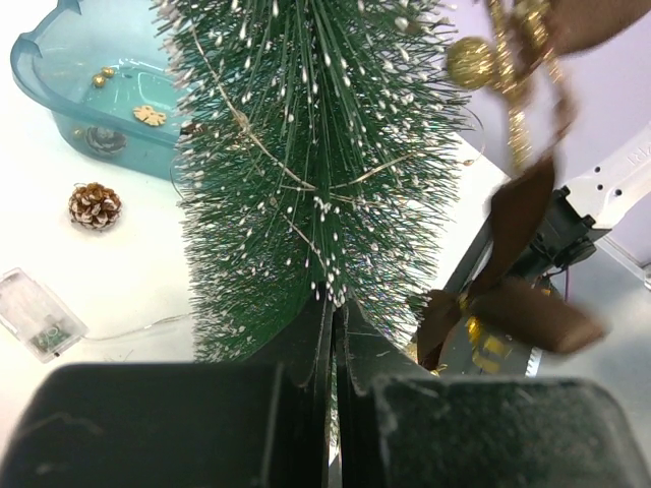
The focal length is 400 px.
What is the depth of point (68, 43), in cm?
43.1
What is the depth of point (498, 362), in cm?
47.6
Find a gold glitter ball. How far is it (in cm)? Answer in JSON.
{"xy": [98, 80], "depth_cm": 48.2}
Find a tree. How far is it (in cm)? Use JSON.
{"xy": [321, 106], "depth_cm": 11.8}
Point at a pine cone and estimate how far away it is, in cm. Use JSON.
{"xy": [96, 205], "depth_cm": 36.2}
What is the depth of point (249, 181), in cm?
13.4
